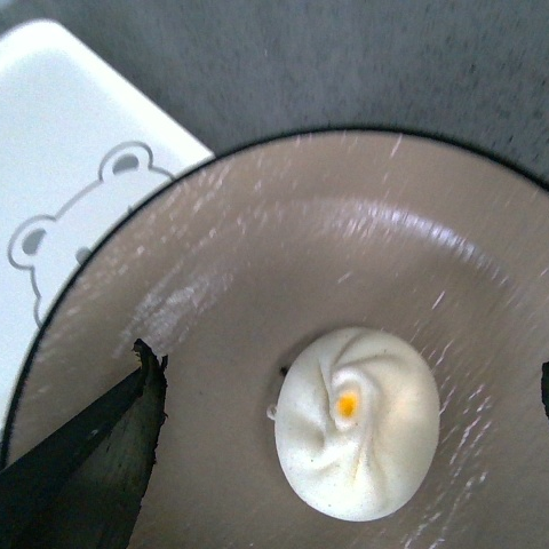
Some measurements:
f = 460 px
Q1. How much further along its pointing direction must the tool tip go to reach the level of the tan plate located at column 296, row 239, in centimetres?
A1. 9.2 centimetres ahead.

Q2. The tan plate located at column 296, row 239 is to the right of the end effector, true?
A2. nope

